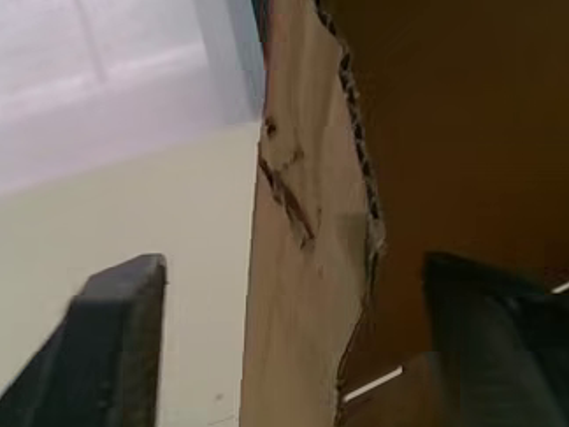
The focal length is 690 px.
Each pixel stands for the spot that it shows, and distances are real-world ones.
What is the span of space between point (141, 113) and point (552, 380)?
75.9cm

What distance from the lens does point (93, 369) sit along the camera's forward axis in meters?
0.07

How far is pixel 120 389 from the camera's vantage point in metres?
0.07

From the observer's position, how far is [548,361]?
70mm

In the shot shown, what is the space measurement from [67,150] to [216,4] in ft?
0.78

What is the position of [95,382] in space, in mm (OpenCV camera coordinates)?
(-18, 16, 66)

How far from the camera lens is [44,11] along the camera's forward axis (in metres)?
0.72

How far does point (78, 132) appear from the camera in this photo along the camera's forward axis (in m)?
0.78

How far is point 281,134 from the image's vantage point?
0.11m

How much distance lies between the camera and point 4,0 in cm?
70.0

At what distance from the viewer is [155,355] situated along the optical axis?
0.09 m

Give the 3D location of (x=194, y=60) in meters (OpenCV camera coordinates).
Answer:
(-0.104, -0.175, 0.787)

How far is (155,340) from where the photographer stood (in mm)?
85

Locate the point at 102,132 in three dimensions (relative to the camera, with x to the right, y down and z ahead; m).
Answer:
(-0.209, -0.093, 0.784)
